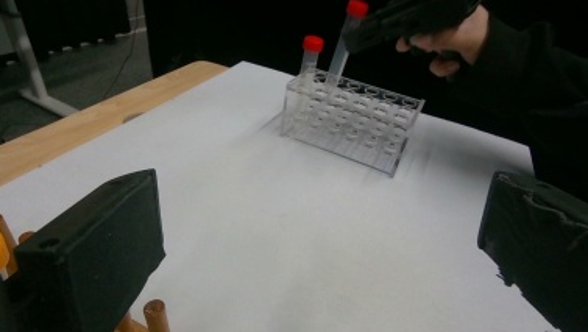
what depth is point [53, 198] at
0.309 m
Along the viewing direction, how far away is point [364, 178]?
0.397 m
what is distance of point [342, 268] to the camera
0.289 m
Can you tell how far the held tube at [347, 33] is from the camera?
0.378 m
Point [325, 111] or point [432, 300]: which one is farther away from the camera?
Point [325, 111]
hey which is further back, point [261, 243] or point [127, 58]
Point [127, 58]
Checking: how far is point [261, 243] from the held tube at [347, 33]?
0.246 m
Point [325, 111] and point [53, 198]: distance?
0.299 m
